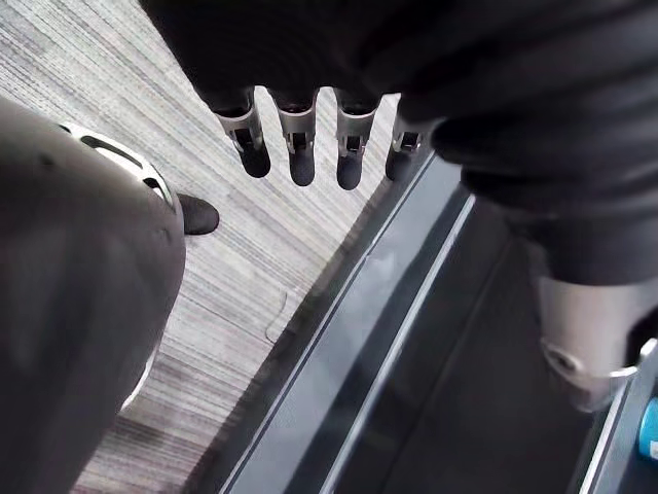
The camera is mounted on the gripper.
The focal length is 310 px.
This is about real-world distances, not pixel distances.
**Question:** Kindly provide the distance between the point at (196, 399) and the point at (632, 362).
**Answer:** 665mm.

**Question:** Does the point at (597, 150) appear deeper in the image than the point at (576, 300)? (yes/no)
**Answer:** No.

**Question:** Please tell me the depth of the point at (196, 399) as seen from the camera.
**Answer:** 596mm.

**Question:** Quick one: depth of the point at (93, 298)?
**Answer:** 141mm.

